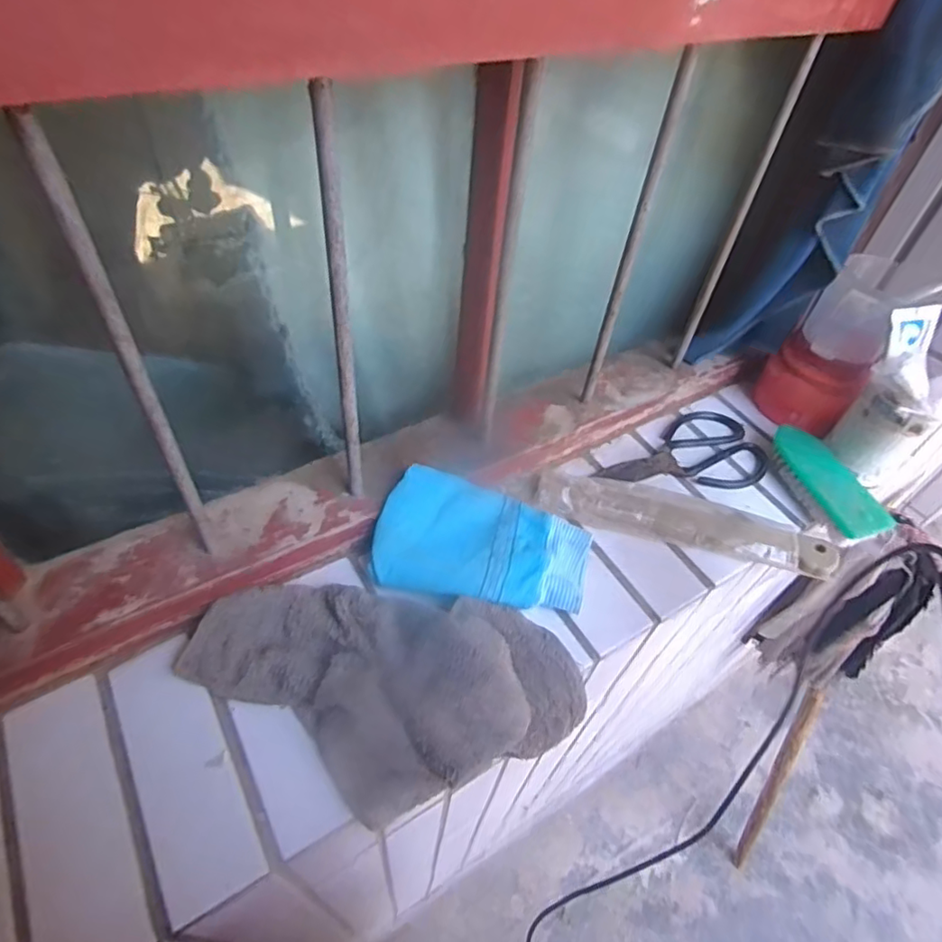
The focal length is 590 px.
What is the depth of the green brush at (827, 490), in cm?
59.8
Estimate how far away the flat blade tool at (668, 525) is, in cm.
56.1
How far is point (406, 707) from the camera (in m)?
0.38
